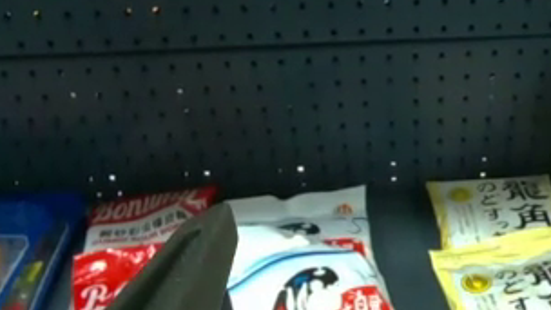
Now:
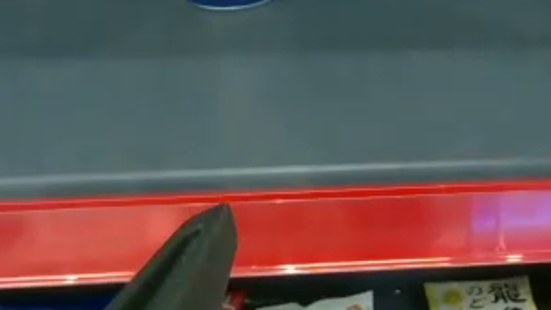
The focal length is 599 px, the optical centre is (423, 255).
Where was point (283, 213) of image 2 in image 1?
out of view
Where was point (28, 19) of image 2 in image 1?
out of view
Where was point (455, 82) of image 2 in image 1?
out of view
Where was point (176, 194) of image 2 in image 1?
out of view
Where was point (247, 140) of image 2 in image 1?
out of view
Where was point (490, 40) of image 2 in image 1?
out of view
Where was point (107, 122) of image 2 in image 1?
out of view
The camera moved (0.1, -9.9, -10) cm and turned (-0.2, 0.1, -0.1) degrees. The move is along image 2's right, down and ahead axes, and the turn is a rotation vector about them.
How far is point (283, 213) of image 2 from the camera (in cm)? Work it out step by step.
Match in image 1: out of view, so can't triangulate
Depth ≈ 24.0 cm
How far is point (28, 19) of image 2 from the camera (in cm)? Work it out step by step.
Match in image 1: out of view, so can't triangulate
Depth ≈ 34.4 cm
